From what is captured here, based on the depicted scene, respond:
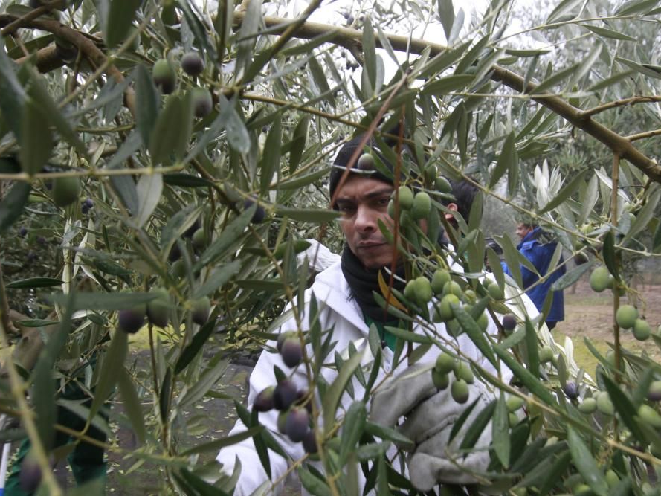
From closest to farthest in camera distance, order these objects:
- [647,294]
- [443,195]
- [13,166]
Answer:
[13,166], [443,195], [647,294]

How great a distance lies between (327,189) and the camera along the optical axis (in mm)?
2744

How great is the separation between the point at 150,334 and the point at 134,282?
45cm

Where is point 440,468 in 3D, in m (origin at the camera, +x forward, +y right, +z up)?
(0.64, 0.12, -0.25)

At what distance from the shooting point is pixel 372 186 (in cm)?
105

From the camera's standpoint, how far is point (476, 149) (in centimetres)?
72

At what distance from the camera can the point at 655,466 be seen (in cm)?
45

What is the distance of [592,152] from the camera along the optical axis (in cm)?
578

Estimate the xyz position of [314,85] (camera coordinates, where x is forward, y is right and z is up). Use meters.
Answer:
(0.81, -0.02, 0.23)

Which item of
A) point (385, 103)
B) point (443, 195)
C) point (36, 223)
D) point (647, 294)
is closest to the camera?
point (385, 103)

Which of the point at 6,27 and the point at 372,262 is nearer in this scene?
the point at 6,27

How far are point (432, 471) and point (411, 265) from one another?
0.25 metres

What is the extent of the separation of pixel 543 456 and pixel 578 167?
214 inches

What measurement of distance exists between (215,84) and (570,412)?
0.48m

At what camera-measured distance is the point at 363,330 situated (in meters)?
1.41

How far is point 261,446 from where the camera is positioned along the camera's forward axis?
0.56 meters

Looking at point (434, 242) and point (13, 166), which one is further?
point (434, 242)

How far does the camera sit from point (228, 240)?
455 millimetres

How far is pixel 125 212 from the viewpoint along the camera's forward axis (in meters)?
0.48

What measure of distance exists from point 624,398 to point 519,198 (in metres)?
7.44

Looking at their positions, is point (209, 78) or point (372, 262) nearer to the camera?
point (209, 78)

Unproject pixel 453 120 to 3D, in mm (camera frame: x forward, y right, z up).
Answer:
(677, 146, 151)

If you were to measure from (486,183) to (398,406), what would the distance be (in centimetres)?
31
